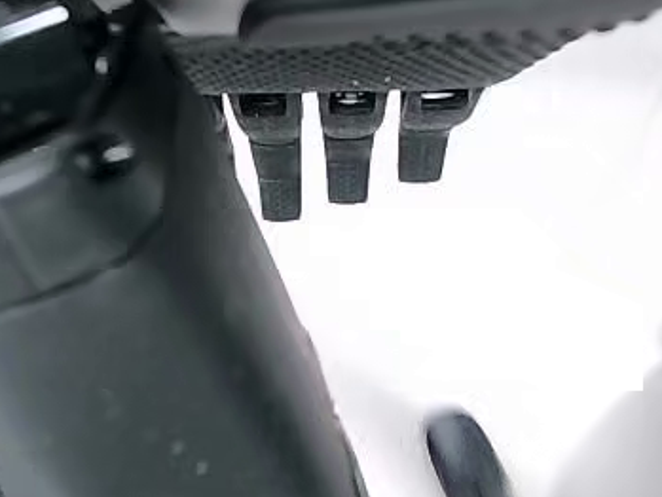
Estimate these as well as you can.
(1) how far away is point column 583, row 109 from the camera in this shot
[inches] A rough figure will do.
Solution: I'd estimate 25 in.
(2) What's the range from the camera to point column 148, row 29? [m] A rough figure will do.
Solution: Approximately 0.06 m.
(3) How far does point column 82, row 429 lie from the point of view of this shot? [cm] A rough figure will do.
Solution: It's roughly 7 cm from the lens.
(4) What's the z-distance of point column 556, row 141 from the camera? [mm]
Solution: About 631 mm.
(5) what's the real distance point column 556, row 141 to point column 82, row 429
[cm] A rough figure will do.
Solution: 64 cm
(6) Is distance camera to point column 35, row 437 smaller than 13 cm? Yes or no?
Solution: Yes
